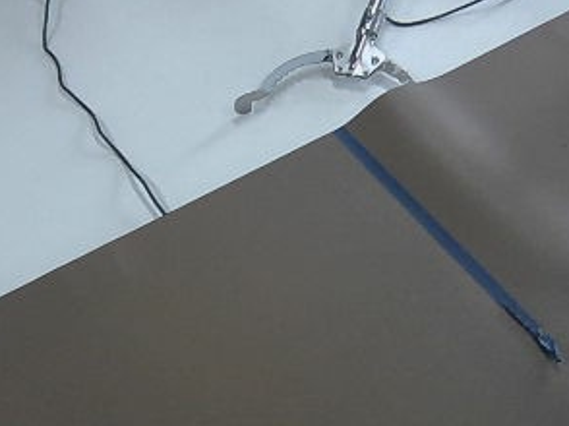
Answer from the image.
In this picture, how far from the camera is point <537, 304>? Maybe 55.9 centimetres.
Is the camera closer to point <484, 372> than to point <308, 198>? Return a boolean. True
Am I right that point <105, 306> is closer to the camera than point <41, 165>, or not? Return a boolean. True
